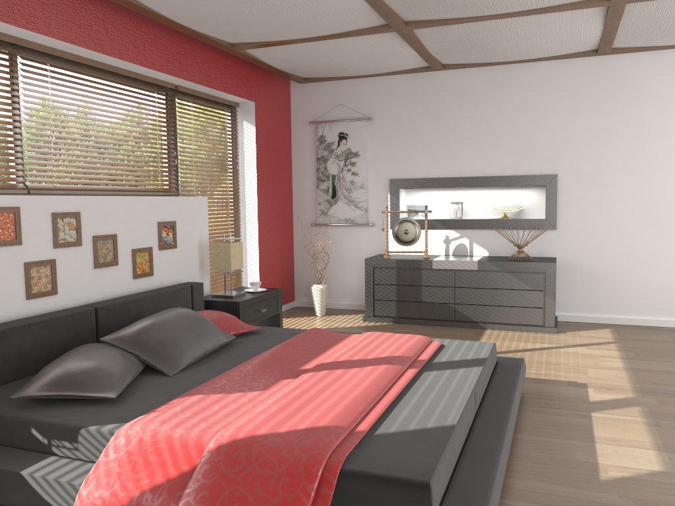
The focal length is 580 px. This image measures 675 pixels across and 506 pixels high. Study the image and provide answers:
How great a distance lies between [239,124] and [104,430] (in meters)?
3.95

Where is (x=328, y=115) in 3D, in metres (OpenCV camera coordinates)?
(-0.09, -1.45, 6.15)

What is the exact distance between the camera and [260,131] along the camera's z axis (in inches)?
223

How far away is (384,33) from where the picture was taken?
434 cm

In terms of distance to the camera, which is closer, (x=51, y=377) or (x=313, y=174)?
(x=51, y=377)

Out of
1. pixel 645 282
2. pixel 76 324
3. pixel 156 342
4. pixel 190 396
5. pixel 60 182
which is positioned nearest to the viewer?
pixel 190 396

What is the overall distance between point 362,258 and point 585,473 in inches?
153

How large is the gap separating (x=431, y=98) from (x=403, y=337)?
124 inches

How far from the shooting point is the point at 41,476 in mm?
2069

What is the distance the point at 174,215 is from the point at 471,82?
10.3 feet

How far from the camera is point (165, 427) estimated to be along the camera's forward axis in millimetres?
2115

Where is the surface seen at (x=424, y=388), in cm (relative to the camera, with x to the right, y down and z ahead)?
(39, 60, 260)

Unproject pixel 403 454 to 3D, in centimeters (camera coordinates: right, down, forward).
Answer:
(22, 66, 192)

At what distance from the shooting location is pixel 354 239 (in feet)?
20.2

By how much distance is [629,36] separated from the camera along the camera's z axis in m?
4.42

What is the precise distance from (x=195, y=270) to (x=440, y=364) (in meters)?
2.29

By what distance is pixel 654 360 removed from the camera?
13.5 feet

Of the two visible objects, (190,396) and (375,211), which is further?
(375,211)

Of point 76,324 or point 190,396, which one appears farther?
point 76,324

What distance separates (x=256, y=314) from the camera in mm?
4544

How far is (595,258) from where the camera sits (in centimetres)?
534

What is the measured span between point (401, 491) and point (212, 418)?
799 millimetres

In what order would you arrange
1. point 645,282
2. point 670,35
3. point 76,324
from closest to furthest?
point 76,324
point 670,35
point 645,282
